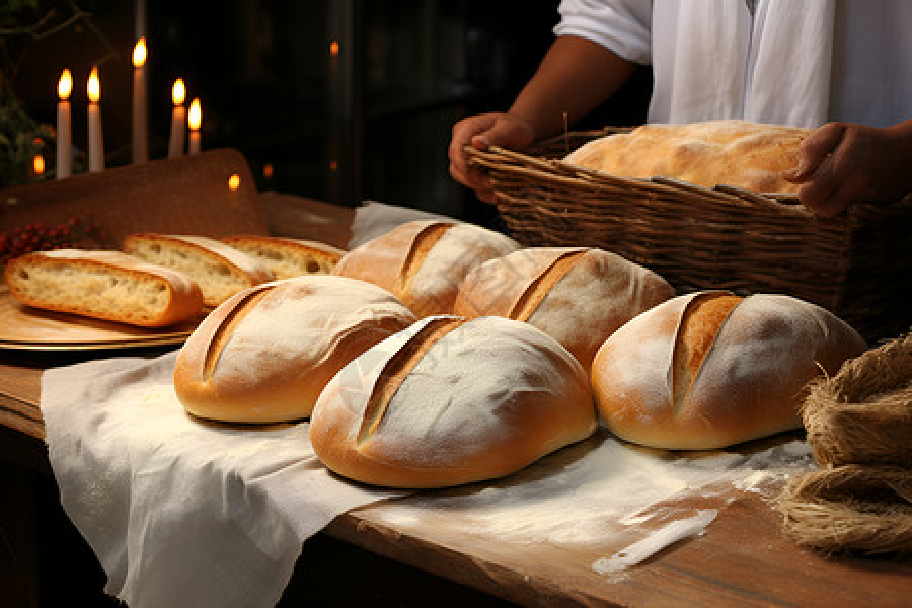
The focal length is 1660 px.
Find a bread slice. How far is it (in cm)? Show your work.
Position in the image: (201, 262)
Edge pixels: (124, 240), (272, 278)
Span in pixels = sqrt((272 - 124)^2 + (278 - 240)^2) = 153 px
Actual span: about 15.9 cm
Distance = focal length * actual span / span in pixels = 1660 * 15.9 / 153 = 172.5 cm
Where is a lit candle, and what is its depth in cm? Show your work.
Position in the image: (140, 104)
Edge pixels: (140, 39), (140, 161)
Span in pixels = 161 - 39 = 122 px
Actual span: about 14.1 cm
Distance = focal length * actual span / span in pixels = 1660 * 14.1 / 122 = 191.9 cm
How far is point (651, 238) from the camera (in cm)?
152.5
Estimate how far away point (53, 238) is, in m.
1.779
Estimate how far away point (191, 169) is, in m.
1.931
